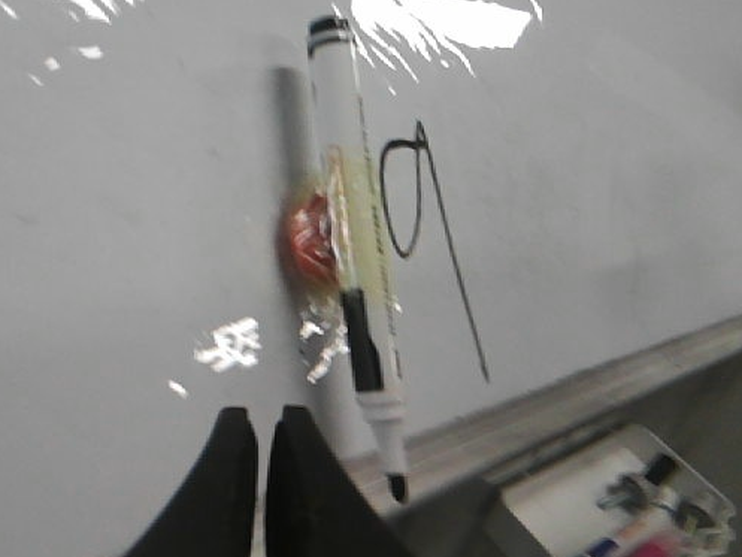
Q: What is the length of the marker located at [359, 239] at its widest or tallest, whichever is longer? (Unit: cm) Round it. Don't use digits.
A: fifteen centimetres
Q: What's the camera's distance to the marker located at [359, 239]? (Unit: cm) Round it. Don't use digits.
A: twenty-one centimetres
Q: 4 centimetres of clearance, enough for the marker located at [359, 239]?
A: yep
